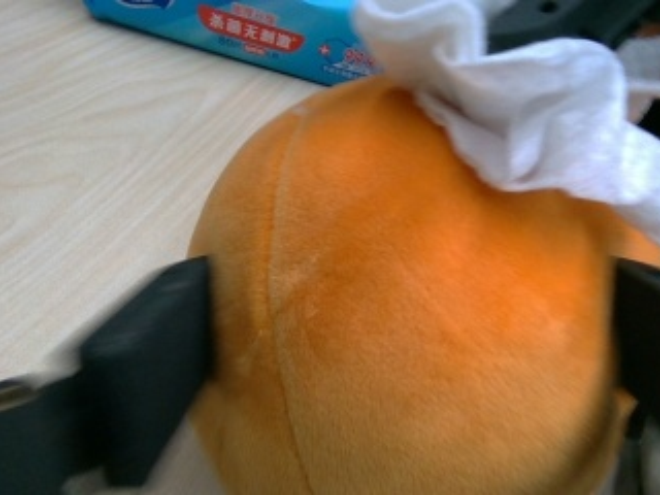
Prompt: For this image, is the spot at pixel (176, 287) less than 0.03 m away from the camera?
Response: no

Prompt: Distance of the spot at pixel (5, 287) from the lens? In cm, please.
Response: 15.3 cm

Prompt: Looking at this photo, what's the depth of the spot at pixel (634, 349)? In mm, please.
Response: 74 mm

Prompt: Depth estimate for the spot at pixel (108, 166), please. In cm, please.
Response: 20.0 cm

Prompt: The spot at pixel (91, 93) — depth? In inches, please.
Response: 9.0 in

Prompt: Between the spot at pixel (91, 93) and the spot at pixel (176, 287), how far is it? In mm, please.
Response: 198 mm

